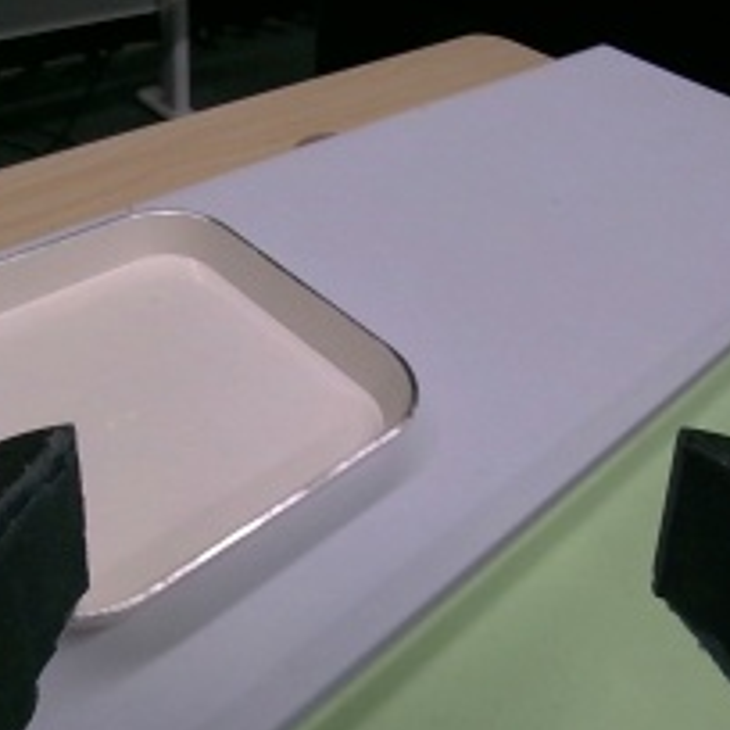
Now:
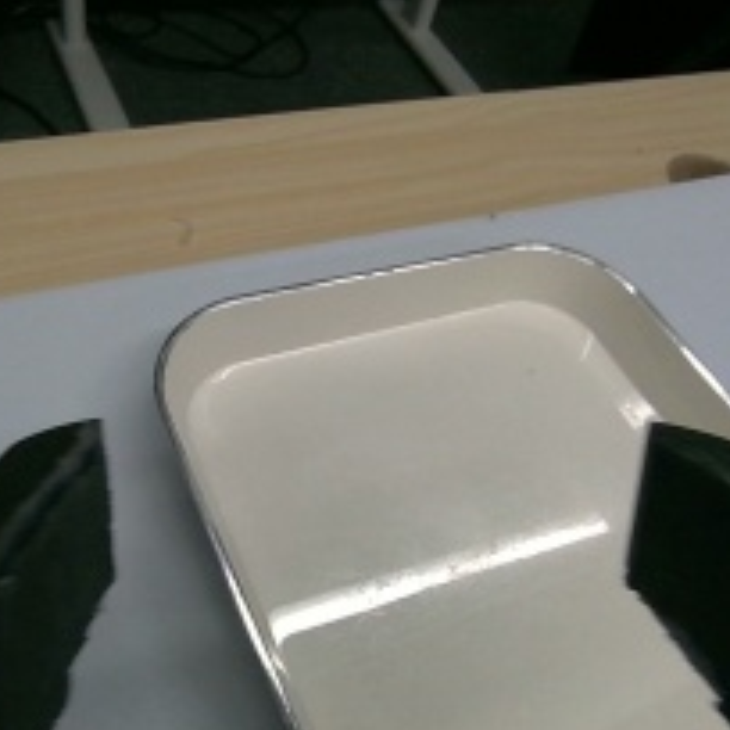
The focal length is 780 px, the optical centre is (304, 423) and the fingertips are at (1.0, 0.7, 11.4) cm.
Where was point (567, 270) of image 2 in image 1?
[176, 225]
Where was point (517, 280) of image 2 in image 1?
[140, 242]
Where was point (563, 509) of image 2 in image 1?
[201, 400]
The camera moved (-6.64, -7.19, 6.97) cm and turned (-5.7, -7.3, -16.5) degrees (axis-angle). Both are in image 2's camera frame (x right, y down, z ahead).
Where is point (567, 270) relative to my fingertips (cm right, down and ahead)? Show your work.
Match in image 1: (176, 225)
Lens distortion: small
Corrected for the turn = (176, 225) rotated by (5.7, 7.3, 16.5) degrees = (347, 128)
Parallax in x = 347 - 567 = -220 px
Pixels from centre = 347 - 304 = 43 px
Depth = (focal length · move right - pixels from centre · move ahead) / parallax = (780 · (-6.64) - 43 · 6.97) / (-220) = (-5179.2 - 299.71) / (-220) = -5478.91 / (-220) = 24.9 cm
Right of the camera = (x - centre x) · depth / focal length = (567 - 304) · 24.9 / 780 = 8.4 cm
Down from the camera = (y - centre y) · depth / focal length = (270 - 423) · 24.9 / 780 = -4.9 cm
Offset = (right, down, depth) - fingertips = (8.4, -4.9, 24.9) - (1.0, 0.7, 11.4) = (7.4, -5.6, 13.5) cm
If I closed now, would that point be between the fingertips? no
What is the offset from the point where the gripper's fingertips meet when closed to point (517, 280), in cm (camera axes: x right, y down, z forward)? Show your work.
Match in image 1: (140, 242)
Lens distortion: small
Corrected for the turn = (140, 242) rotated by (5.7, 7.3, 16.5) degrees = (307, 136)
Parallax in x = 307 - 517 = -210 px
Pixels from centre = 307 - 304 = 3 px
Depth = (focal length · move right - pixels from centre · move ahead) / parallax = (780 · (-6.64) - 3 · 6.97) / (-210) = (-5179.2 - 20.91) / (-210) = -5200.11 / (-210) = 24.8 cm
Right of the camera = (x - centre x) · depth / focal length = (517 - 304) · 24.8 / 780 = 6.8 cm
Down from the camera = (y - centre y) · depth / focal length = (280 - 423) · 24.8 / 780 = -4.5 cm
Offset = (right, down, depth) - fingertips = (6.8, -4.5, 24.8) - (1.0, 0.7, 11.4) = (5.8, -5.2, 13.4) cm
If I closed now, would that point be between the fingertips? no
